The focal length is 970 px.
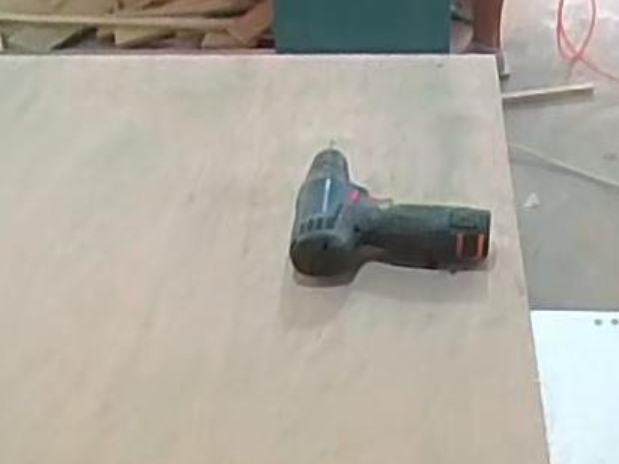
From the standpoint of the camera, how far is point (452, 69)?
118.1 centimetres

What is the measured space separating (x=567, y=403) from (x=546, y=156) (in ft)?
5.358

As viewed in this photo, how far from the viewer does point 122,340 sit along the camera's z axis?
864 millimetres

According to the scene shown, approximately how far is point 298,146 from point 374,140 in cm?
8.8

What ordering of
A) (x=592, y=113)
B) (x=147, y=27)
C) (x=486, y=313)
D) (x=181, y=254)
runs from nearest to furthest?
(x=486, y=313) < (x=181, y=254) < (x=592, y=113) < (x=147, y=27)

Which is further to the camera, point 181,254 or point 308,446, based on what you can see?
point 181,254

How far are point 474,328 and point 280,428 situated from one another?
0.196 metres

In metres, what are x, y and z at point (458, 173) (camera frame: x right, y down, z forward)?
(0.157, -0.062, 1.016)

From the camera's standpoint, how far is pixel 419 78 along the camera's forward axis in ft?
3.837

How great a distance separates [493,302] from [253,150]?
0.338 meters

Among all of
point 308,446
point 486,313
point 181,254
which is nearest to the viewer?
point 308,446

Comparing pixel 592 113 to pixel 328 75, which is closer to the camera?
pixel 328 75

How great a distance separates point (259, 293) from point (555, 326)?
267 millimetres

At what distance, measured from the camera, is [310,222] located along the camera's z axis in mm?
896

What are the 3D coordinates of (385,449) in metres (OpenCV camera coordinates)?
(0.059, 0.168, 0.749)

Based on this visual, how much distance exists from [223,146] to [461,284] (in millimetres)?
325

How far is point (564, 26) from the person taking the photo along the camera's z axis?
2.674 metres

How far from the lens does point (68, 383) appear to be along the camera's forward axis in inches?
32.94

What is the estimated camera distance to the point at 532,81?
2.583 meters

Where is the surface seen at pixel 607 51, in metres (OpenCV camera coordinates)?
(0.823, -0.498, 2.635)

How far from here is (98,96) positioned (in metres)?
1.197

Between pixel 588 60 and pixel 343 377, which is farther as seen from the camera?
pixel 588 60

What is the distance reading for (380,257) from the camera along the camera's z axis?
2.990 feet
